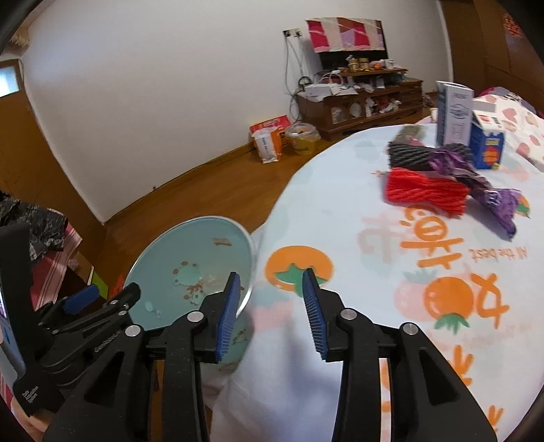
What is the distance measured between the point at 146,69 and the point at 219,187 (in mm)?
1293

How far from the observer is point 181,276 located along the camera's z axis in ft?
1.221

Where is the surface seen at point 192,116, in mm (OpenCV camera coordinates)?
(-706, -939, 1657)

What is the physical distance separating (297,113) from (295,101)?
0.418ft

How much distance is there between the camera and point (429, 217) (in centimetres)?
19.9

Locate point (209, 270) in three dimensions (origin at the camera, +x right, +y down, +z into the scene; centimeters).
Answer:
(-12.2, 9.6, 39.6)

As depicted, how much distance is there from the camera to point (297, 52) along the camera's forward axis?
154.6 centimetres

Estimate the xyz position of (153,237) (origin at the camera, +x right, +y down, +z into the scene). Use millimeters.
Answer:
(-903, 126, 1446)

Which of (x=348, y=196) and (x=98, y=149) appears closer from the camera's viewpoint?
(x=348, y=196)

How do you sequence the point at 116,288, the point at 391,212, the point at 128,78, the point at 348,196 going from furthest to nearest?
the point at 128,78
the point at 116,288
the point at 348,196
the point at 391,212

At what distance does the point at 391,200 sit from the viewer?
0.232 meters

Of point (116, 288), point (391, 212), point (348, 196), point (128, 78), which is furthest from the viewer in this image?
point (128, 78)

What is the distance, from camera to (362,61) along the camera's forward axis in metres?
1.422

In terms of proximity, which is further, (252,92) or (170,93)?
(252,92)

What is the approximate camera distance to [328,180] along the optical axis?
0.290 meters

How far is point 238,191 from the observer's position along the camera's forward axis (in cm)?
154.8

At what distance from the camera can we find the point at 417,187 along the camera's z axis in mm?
206

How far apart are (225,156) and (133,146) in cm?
92.5

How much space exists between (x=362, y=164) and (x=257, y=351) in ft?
0.938

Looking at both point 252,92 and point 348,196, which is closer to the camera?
point 348,196

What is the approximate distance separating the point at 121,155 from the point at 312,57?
207.7cm

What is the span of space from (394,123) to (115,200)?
2998 millimetres

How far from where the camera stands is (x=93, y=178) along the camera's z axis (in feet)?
5.142
